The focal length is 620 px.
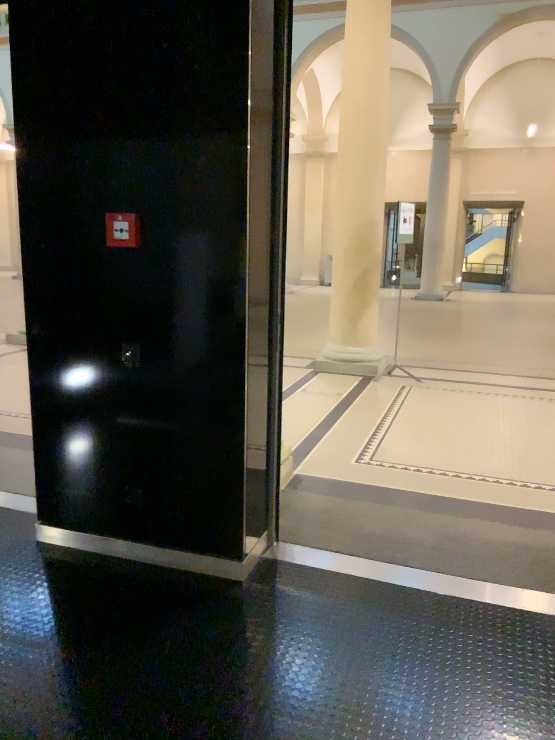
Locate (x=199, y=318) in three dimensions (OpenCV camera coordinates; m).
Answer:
(-0.31, -0.18, 2.50)

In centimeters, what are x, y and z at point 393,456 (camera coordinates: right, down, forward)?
(78, 64, 414)

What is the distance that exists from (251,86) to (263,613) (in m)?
2.00

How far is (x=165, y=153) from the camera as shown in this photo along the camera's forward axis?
2.39 metres

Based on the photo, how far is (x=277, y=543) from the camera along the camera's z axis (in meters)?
2.94

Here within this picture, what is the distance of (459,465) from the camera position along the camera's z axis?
13.1ft

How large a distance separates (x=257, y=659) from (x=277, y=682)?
0.13m

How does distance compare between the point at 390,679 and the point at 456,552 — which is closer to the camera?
the point at 390,679

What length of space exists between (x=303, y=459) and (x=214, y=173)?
223 cm

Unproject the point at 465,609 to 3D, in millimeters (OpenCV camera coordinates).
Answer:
(750, 984, 2447)

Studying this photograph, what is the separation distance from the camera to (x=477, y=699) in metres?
2.01

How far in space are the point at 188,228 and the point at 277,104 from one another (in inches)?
25.0

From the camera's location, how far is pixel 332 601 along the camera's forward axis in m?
2.50

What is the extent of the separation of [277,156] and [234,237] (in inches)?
18.6

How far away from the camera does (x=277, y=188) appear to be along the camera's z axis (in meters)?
2.61

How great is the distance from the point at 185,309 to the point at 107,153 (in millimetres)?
696

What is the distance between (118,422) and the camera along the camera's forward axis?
269 centimetres

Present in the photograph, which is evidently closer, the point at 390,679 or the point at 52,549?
the point at 390,679

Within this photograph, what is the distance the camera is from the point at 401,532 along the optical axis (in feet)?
10.2

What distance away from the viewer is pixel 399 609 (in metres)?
2.45
